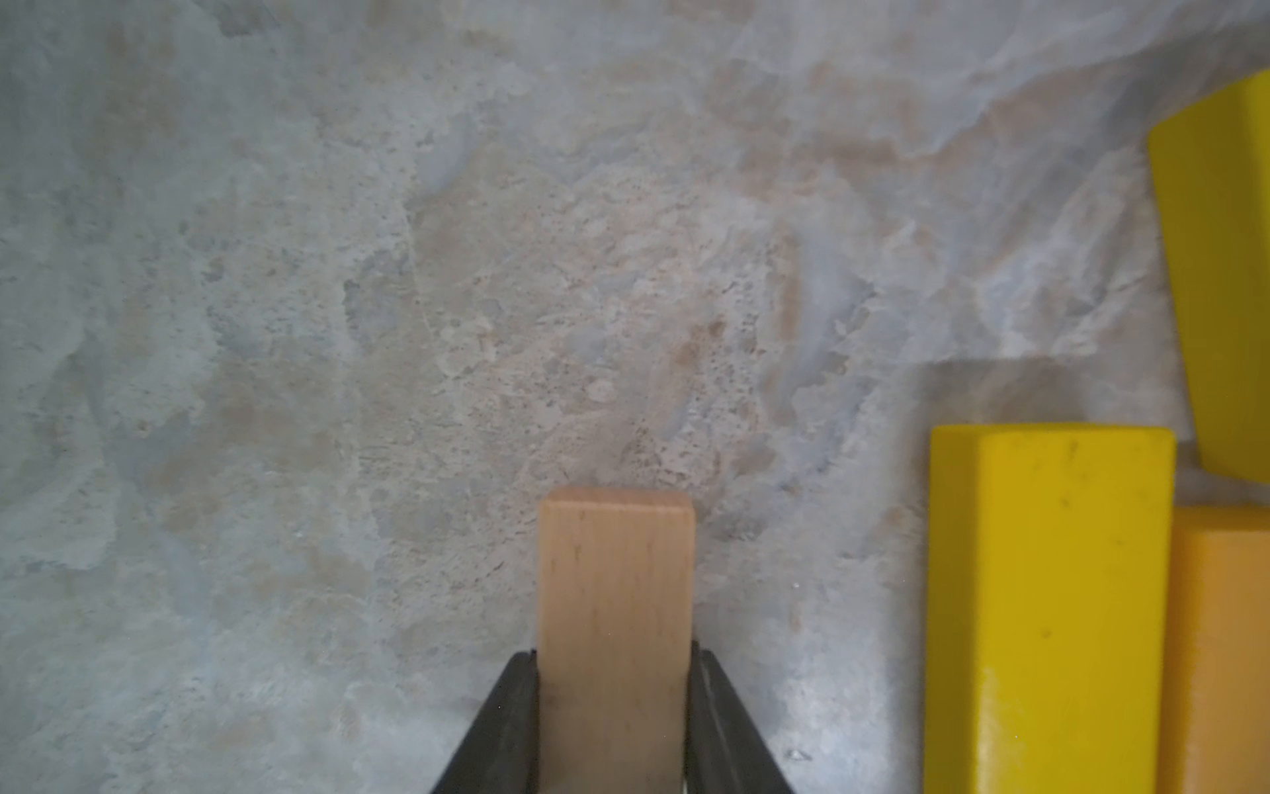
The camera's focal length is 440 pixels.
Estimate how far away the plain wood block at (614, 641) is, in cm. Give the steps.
True span ≈ 2.7 cm
Endpoints: (538, 640), (690, 642)
Span in the image = √((690 - 538)² + (642 - 640)²) = 152 px
Depth = focal length × true span / span in the image = 440 × 2.7 / 152 = 7.8 cm
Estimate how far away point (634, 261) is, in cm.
9.5
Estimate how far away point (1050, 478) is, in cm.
7.8
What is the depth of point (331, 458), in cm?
10.4
